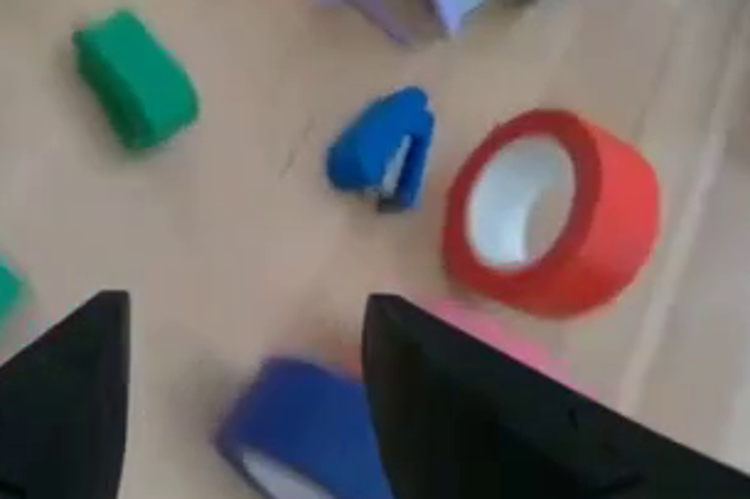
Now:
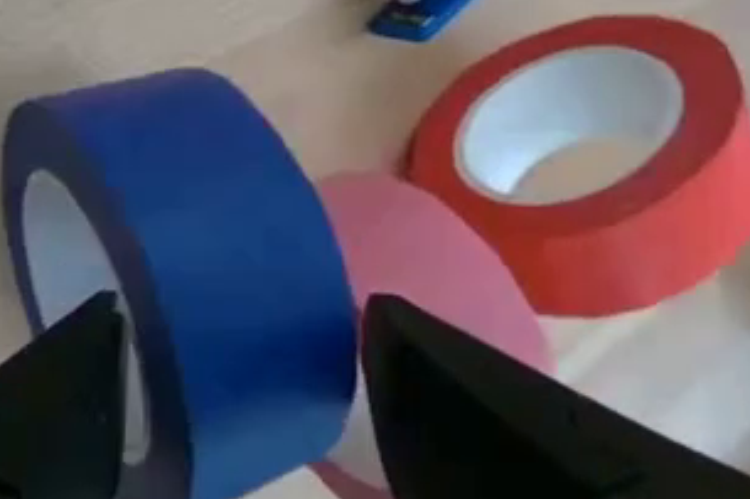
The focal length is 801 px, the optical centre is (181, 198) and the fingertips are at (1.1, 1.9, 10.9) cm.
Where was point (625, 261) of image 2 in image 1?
[601, 263]
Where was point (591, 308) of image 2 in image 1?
[600, 297]
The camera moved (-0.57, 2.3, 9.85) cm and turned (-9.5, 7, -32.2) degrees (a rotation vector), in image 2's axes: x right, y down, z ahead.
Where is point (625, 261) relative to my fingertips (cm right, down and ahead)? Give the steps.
Match in image 1: (601, 263)
Lens distortion: small
With the camera's turn undone = (601, 263) rotated by (9.5, -7, 32.2) degrees = (425, 310)
Disparity in x = 425 − 625 = -200 px
Pixels from centre = 425 − 181 = 244 px
Depth = (focal length × move right − pixels from centre × move ahead) / disparity = (801 × (-0.57) − 244 × 9.85) / (-200) = (-456.57 − 2403.4) / (-200) = -2859.97 / (-200) = 14.3 cm
Right of the camera = (x − centre x) × depth / focal length = (625 − 181) × 14.3 / 801 = 7.9 cm
Down from the camera = (y − centre y) × depth / focal length = (261 − 198) × 14.3 / 801 = 1.1 cm
Offset = (right, down, depth) − fingertips = (7.9, 1.1, 14.3) − (1.1, 1.9, 10.9) = (6.8, -0.8, 3.4) cm
If I closed now, would that point be between the fingertips? no
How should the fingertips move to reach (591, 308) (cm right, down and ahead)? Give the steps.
Match in image 1: (600, 297)
Lens distortion: small
With the camera's turn undone = (600, 297) rotated by (9.5, -7, 32.2) degrees = (406, 336)
Disparity in x = 406 − 591 = -185 px
Pixels from centre = 406 − 181 = 225 px
Depth = (focal length × move right − pixels from centre × move ahead) / disparity = (801 × (-0.57) − 225 × 9.85) / (-185) = (-456.57 − 2216.25) / (-185) = -2672.82 / (-185) = 14.4 cm
Right of the camera = (x − centre x) × depth / focal length = (591 − 181) × 14.4 / 801 = 7.4 cm
Down from the camera = (y − centre y) × depth / focal length = (308 − 198) × 14.4 / 801 = 2.0 cm
Offset = (right, down, depth) − fingertips = (7.4, 2.0, 14.4) − (1.1, 1.9, 10.9) = (6.3, 0.1, 3.5) cm
If I closed now, would that point be between the fingertips? no
